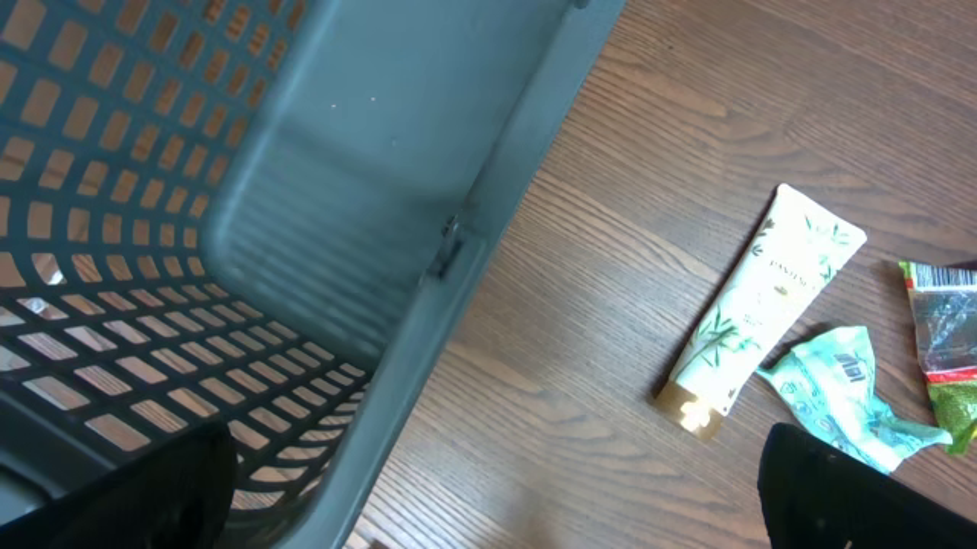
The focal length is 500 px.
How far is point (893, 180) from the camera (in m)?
0.401
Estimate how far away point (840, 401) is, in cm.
36.7
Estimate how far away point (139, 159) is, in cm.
35.8
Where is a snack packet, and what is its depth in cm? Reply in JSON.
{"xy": [941, 287], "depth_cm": 38.9}
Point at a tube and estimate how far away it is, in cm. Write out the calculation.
Location: (805, 243)
Edges: (688, 431), (824, 210)
Apparent size = sqrt((824 - 688)^2 + (431 - 210)^2) = 259 px
Actual size ≈ 21.2 cm
Distance = focal length * actual size / apparent size = 500 * 21.2 / 259 = 40.9 cm
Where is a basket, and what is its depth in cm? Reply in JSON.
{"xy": [272, 153], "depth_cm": 46.3}
